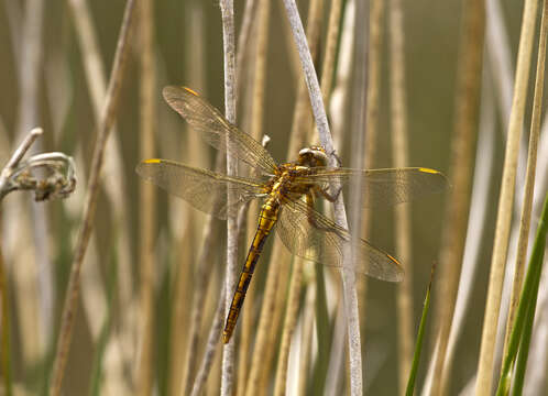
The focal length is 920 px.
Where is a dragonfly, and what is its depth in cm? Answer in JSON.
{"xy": [282, 196], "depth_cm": 18.4}
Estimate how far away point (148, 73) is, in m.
0.217
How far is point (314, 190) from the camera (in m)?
0.181
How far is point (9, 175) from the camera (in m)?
0.152
